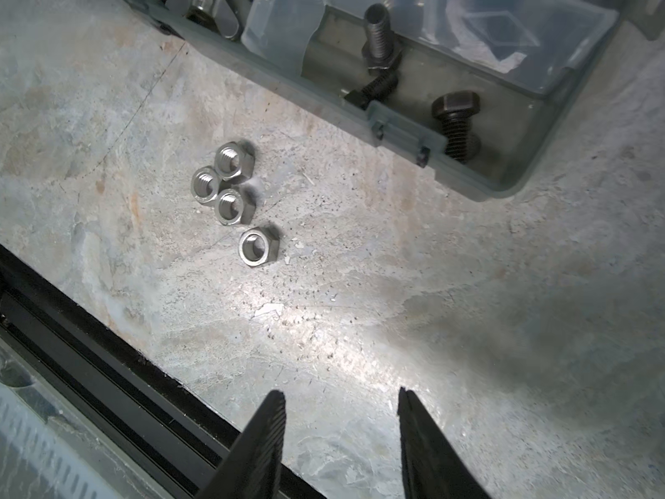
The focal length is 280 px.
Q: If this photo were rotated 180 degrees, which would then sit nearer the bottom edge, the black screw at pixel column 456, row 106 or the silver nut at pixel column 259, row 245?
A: the black screw
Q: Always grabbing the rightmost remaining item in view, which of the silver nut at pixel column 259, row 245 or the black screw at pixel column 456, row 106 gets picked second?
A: the silver nut
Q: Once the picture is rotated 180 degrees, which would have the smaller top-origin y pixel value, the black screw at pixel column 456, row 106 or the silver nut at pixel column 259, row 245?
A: the silver nut
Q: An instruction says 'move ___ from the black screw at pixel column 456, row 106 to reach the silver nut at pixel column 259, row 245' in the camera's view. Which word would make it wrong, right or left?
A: right
